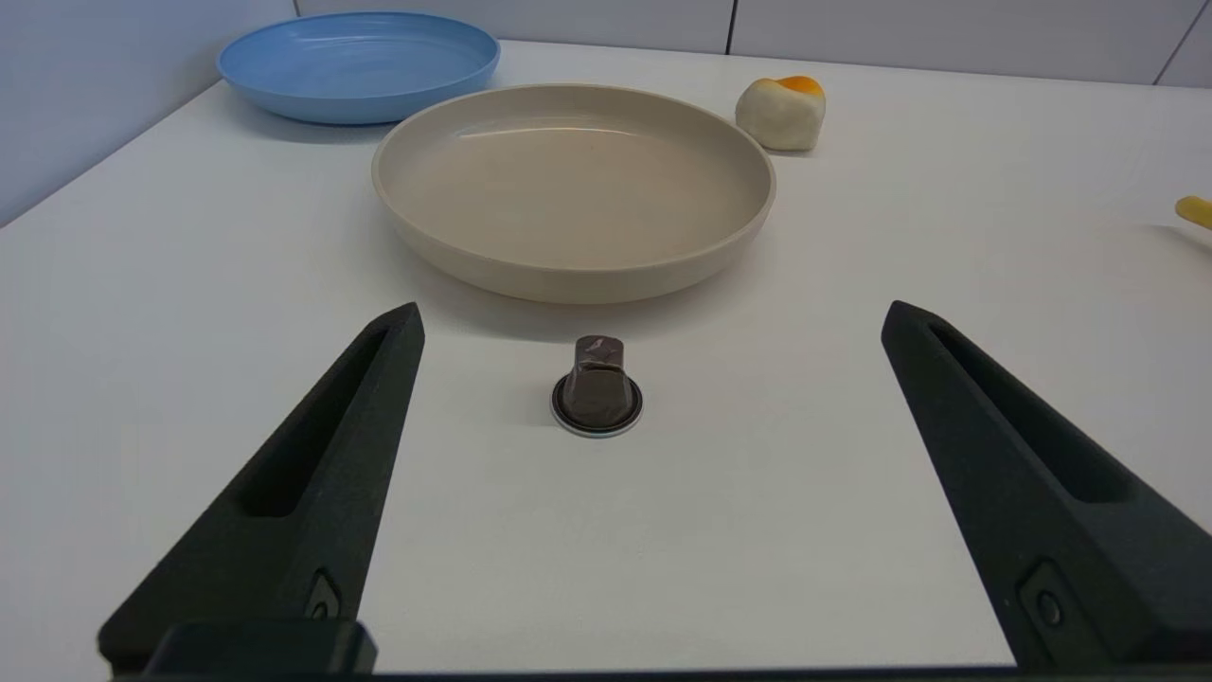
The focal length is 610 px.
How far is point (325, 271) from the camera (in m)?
0.297
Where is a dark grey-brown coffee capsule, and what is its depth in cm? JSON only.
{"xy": [597, 389], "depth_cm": 22.3}
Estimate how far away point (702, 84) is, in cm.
51.7
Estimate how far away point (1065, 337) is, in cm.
28.5
